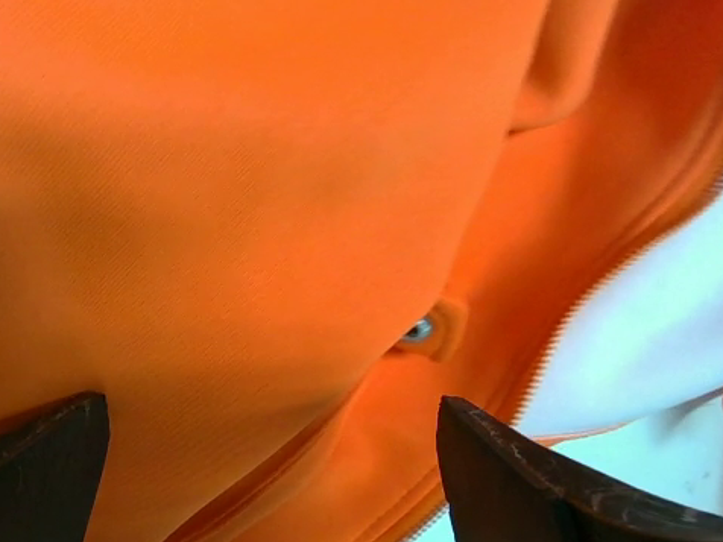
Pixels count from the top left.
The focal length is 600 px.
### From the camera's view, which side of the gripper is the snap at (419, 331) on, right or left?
right

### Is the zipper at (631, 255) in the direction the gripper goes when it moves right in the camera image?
yes

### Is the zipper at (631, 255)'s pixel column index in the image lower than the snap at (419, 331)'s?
no

